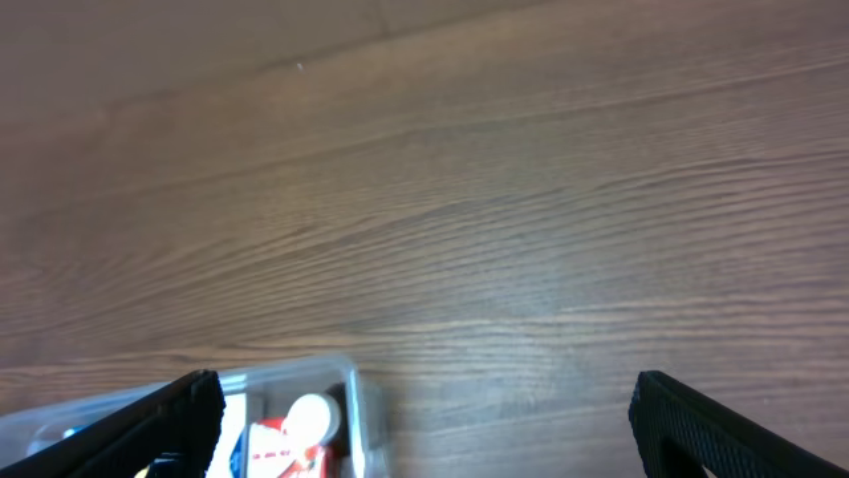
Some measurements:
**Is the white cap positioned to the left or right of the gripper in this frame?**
Left.

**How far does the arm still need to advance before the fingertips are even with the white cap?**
0.131 m.

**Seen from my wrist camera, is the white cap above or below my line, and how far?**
0.149 m down.

